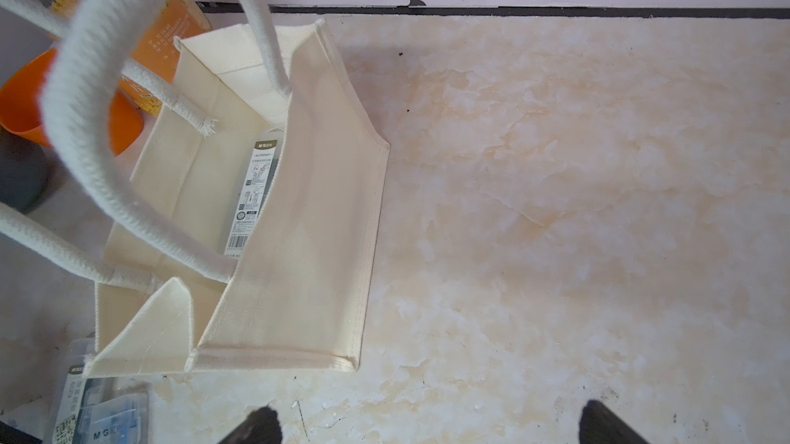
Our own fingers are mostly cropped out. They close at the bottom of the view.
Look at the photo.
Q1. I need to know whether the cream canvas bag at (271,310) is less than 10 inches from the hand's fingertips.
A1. Yep

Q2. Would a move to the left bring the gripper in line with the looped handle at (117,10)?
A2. Yep

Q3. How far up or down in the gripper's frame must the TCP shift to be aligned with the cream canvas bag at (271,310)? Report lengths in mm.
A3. The gripper should go 36 millimetres down.

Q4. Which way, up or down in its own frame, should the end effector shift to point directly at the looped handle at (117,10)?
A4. Go up.

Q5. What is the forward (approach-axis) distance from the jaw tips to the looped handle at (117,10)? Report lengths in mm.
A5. Estimated 38 millimetres.

